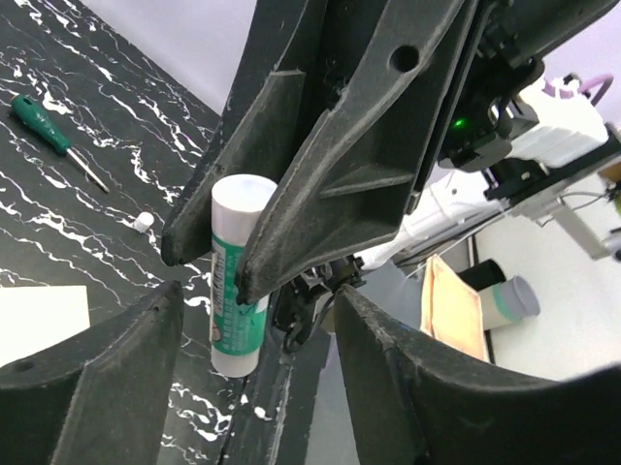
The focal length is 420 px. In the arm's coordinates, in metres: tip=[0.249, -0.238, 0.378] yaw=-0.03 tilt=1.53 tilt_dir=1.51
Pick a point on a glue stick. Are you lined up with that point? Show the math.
Glue stick: at (244, 191)
Where the gripper would land if it went straight down: (256, 286)
Gap right in the image ≈ -0.030 m
Gap up in the image ≈ 0.003 m
Image right, in the arm's axes = (cos(yaw), sin(yaw)) = (cos(-0.03), sin(-0.03)) = (1.000, -0.030)
Image up, in the arm's axes = (-sin(yaw), cos(yaw)) = (0.030, 1.000)
Move = gap right · image right + gap up · image up = -0.030 · (1.000, -0.030) + 0.003 · (0.030, 1.000) = (-0.030, 0.004) m
New position = tip + move = (0.249, -0.238) + (-0.030, 0.004) = (0.219, -0.234) m
Distance to move = √((-0.030)² + 0.004²) = 0.030 m
Lined up (within 0.02 m)? 0.030 ≥ 0.02, so no
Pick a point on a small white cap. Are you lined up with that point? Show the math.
Small white cap: at (143, 223)
Where the gripper would land if it went straight down: (256, 286)
Gap right in the image ≈ 0.058 m (as if seen from straight overhead; perspective puts the point's pixel left of the landing spot)
Gap up in the image ≈ 0.273 m
Image right, in the arm's axes = (cos(yaw), sin(yaw)) = (cos(-0.03), sin(-0.03)) = (1.000, -0.030)
Image up, in the arm's axes = (-sin(yaw), cos(yaw)) = (0.030, 1.000)
Move = gap right · image right + gap up · image up = 0.058 · (1.000, -0.030) + 0.273 · (0.030, 1.000) = (0.066, 0.271) m
New position = tip + move = (0.249, -0.238) + (0.066, 0.271) = (0.315, 0.033) m
Distance to move = √(0.066² + 0.271²) = 0.279 m
Lined up (within 0.02 m)? 0.279 ≥ 0.02, so no
